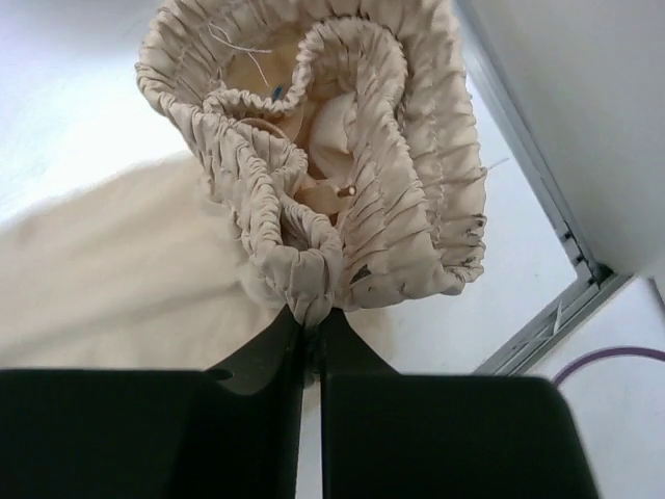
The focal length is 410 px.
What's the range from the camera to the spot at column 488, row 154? 36.8 cm.
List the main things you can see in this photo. Gathered beige fabric, black gripper fingers, metal rails, purple cord
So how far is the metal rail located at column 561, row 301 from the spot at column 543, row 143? 15.7 cm.
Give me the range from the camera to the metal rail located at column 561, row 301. 39.9 cm.
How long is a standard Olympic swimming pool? A standard Olympic swimming pool is 50 metres long.
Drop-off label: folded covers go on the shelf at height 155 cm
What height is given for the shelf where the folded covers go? The label gives a height of 155 cm.
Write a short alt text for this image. Black gripper pinching gathered beige cloth
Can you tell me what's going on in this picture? A black gripper is holding a bunched edge of beige fabric above a white surface, with metal framing off to the right.
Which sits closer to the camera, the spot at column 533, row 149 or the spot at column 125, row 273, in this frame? The spot at column 125, row 273.
